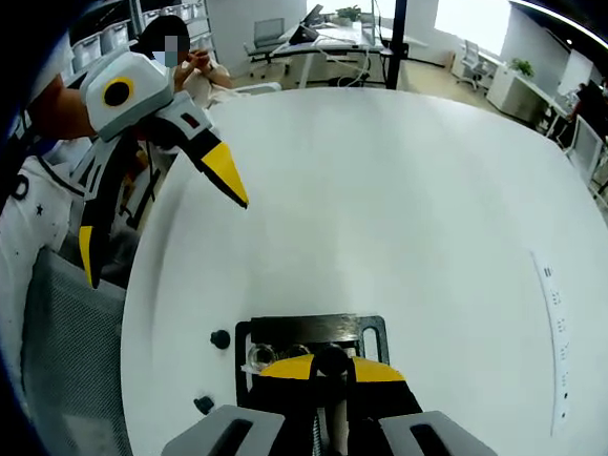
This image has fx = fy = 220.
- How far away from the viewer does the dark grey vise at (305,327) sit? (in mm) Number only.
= 150
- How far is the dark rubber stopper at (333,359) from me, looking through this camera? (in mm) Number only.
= 111
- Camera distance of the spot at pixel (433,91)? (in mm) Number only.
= 2031
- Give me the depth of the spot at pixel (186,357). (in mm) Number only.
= 181
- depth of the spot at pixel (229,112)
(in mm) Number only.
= 439
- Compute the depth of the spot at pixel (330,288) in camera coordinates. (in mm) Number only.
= 209
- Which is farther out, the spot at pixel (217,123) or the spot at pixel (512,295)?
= spot at pixel (217,123)
